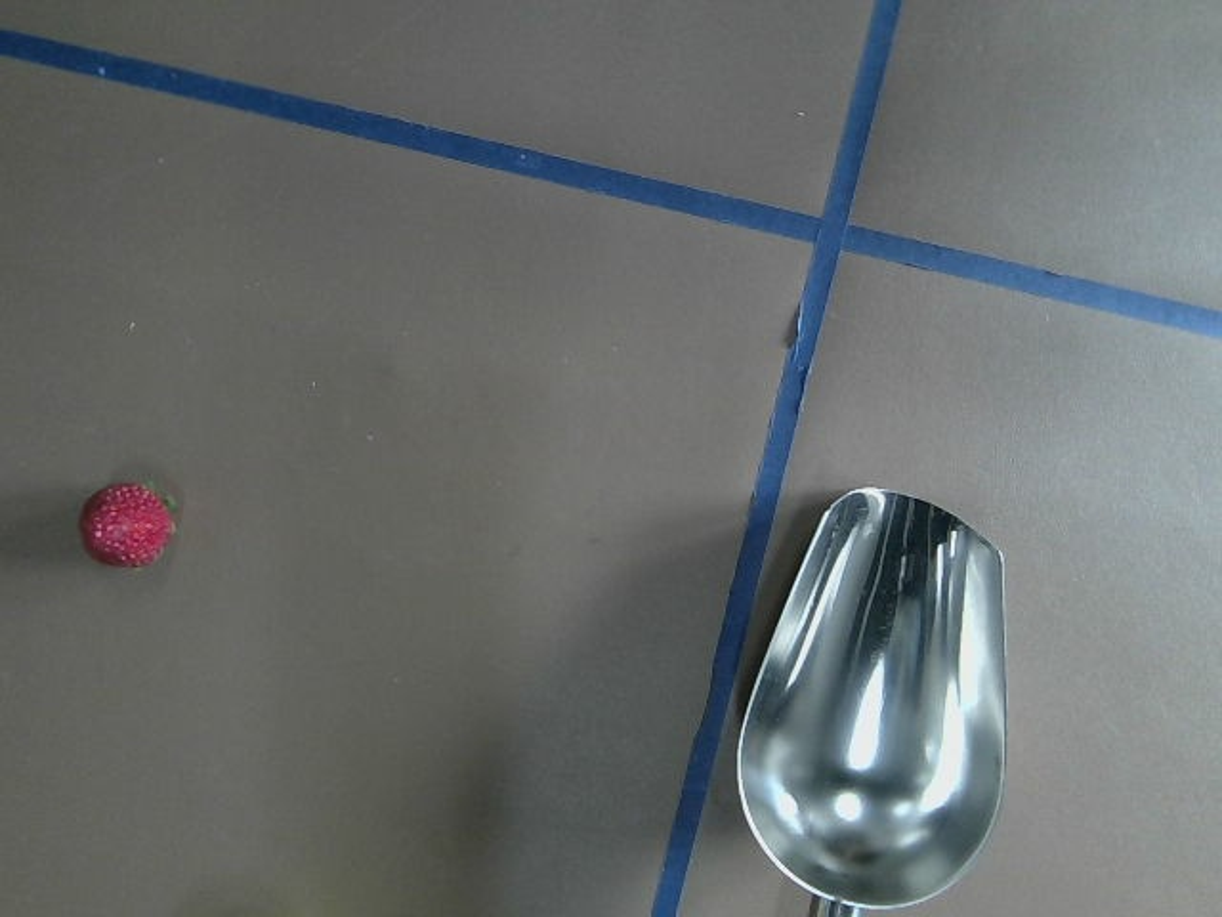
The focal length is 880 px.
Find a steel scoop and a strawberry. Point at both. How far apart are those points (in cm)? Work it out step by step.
Steel scoop: at (877, 734), depth ≈ 33.2 cm
Strawberry: at (126, 526), depth ≈ 32.4 cm
Offset across the image ≈ 28.9 cm
Depth offset = 33.2 − 32.4 = 0.8 cm
Distance = √(offset across the image² + depth offset²) = √(28.9² + 0.8²) = 28.9 cm
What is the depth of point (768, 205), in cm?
34.1
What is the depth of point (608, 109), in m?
0.339
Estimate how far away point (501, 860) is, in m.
0.359
